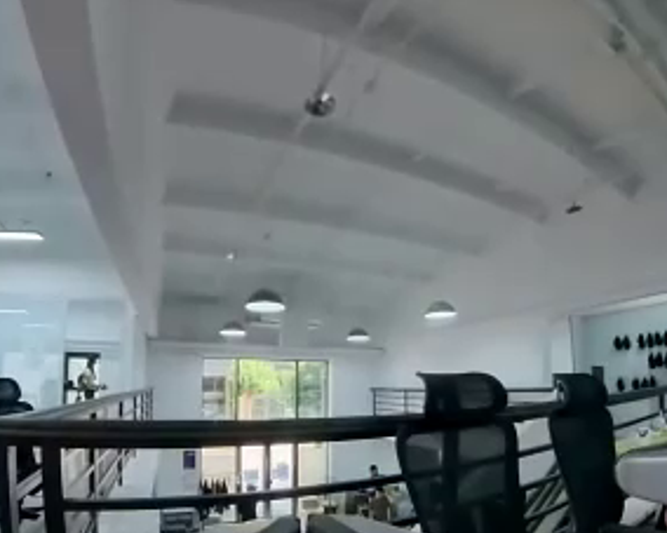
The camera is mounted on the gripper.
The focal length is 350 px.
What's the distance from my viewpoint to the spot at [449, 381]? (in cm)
roughly 105.8 centimetres
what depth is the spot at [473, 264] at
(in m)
roughly 6.358 metres
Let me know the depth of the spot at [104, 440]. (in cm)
roughly 77.6 centimetres
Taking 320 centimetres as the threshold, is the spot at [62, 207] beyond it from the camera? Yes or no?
yes
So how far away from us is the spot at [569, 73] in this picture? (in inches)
roughly 107.4 inches
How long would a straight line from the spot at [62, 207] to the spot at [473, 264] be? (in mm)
roughly 6805 millimetres
